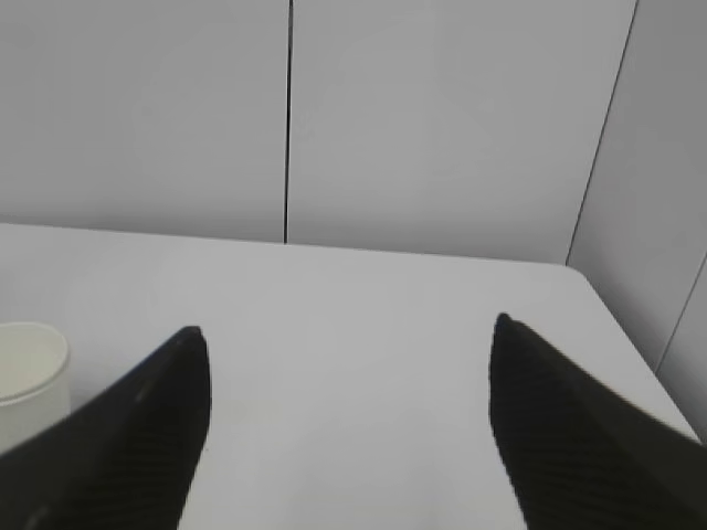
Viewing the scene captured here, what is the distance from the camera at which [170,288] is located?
1.825ft

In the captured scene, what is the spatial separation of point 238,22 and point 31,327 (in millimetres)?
377

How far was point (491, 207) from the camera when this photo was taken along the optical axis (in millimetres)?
688

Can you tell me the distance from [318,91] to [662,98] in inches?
14.16

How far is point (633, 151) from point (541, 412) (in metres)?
0.592

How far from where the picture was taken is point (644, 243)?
0.580 m

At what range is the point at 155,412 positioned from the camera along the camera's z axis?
0.293 feet

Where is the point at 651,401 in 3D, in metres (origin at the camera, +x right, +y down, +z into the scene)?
(0.251, 0.133, 0.465)

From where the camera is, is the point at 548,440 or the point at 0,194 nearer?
the point at 548,440

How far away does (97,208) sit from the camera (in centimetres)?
68.0

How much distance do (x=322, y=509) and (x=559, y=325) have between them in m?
0.322

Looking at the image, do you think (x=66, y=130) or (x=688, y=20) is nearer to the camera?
(x=688, y=20)

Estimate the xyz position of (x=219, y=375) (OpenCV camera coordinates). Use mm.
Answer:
(-112, 108, 447)

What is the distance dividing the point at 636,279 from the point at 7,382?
1.912 ft

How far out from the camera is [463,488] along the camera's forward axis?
368 millimetres

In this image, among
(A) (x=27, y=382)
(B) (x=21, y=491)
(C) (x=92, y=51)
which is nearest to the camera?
(B) (x=21, y=491)

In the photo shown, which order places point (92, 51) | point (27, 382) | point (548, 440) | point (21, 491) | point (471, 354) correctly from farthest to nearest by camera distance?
point (92, 51)
point (471, 354)
point (27, 382)
point (548, 440)
point (21, 491)

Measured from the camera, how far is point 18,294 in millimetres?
526

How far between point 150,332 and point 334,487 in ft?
0.749

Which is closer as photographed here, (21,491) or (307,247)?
(21,491)

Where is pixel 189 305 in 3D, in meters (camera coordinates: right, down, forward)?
(-0.163, 0.059, 0.531)

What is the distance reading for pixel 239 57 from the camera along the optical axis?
0.595 meters

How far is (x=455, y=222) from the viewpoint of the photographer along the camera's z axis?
0.692m
